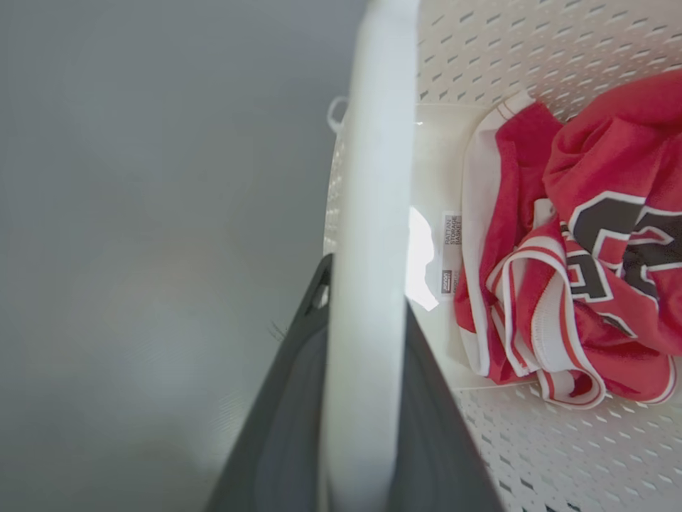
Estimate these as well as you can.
Find the distance between the point at (94, 99) and the point at (442, 40). Use inches. 7.2 inches
How much extra depth does the point at (496, 390) have over the point at (513, 363)? Use inches. 1.4 inches
The point at (258, 87) — depth? Use inches. 7.6 inches
is the point at (442, 40) more distant from the lens than the point at (94, 99) No
So how far is the point at (154, 106) from the point at (11, 82)? Use inches. 3.0 inches
What's the camera's distance to the point at (11, 82)? Use inches. 6.9 inches
Give the depth of the point at (154, 106) relative to the camera. Use inches. 7.4 inches
Determine the distance from the point at (513, 363) to the point at (258, 87). Use inches. 8.1 inches
